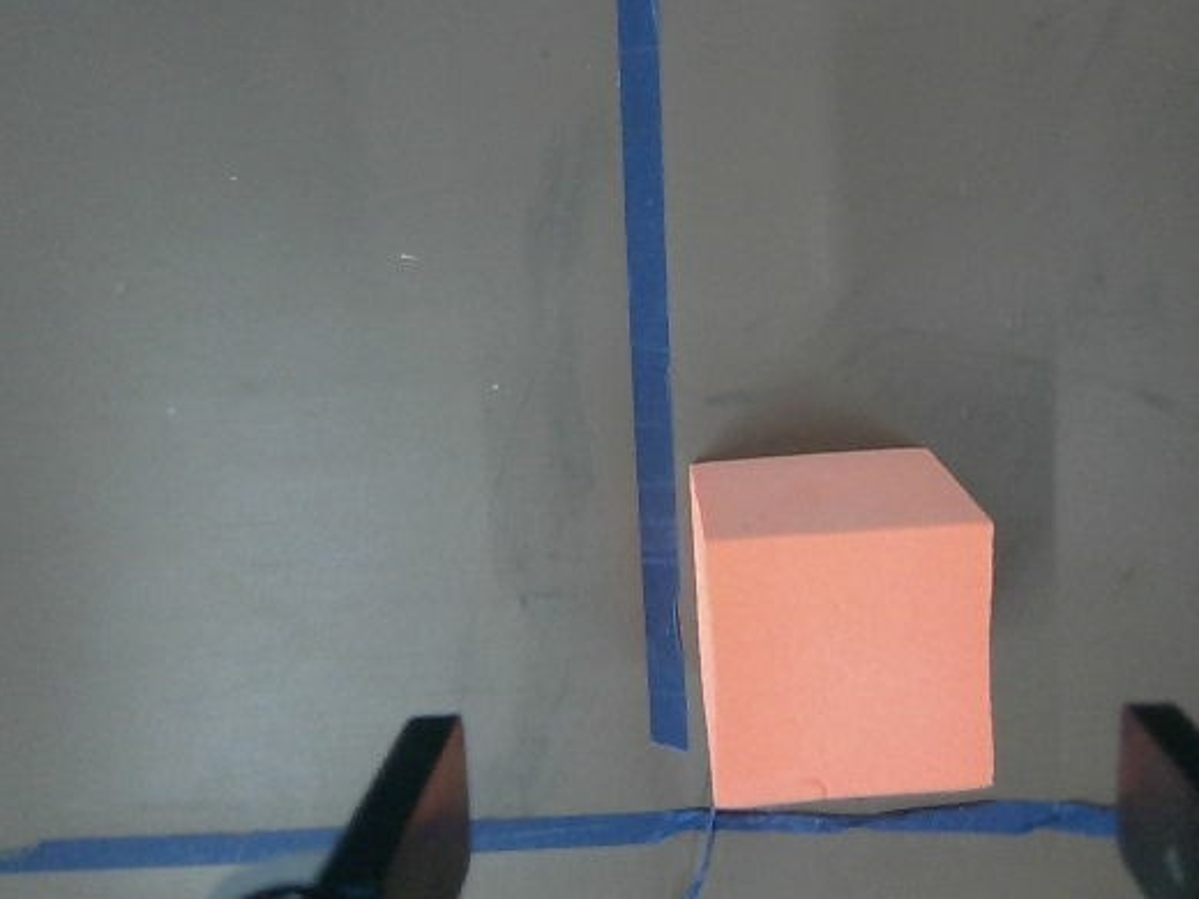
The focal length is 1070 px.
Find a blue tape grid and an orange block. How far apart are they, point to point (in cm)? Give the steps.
Blue tape grid: pixel (990, 819), depth ~ 29.9 cm
Orange block: pixel (842, 563), depth ~ 22.3 cm
Difference in the image plane ~ 10.1 cm
Depth difference = 29.9 - 22.3 = 7.6 cm
Total distance = sqrt(difference in the image plane**2 + depth difference**2) = sqrt(10.1**2 + 7.6**2) = 12.6 cm
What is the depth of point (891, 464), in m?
0.265
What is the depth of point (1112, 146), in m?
0.266
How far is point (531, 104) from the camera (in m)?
0.262
